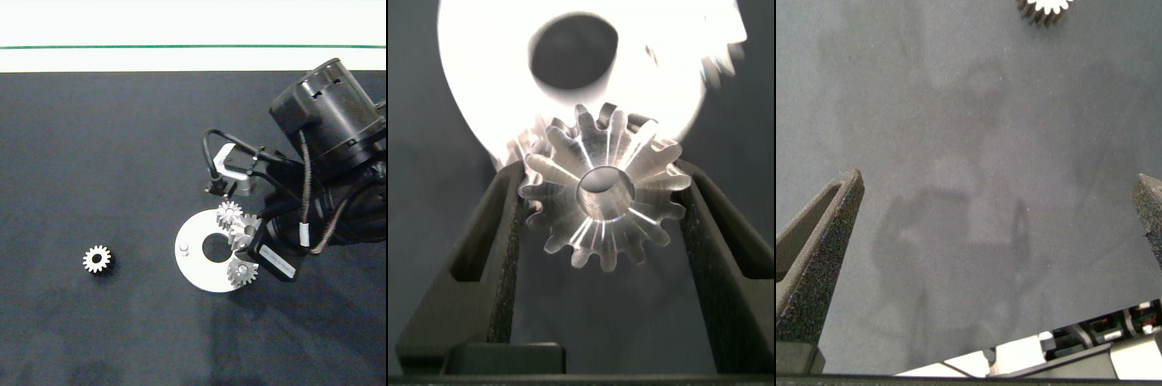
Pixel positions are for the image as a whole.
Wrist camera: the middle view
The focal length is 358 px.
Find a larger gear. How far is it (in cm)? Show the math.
Location: (605, 188)
Opposite edges: (525, 161), (679, 217)
Apparent span = √((679 − 525)² + (217 − 161)²) = 164 px
Physical span ≈ 4.8 cm
Depth = focal length × physical span ÷ apparent span = 358 × 4.8 ÷ 164 = 10.5 cm
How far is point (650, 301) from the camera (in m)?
0.237
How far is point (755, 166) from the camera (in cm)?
20.8
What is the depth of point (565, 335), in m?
0.246
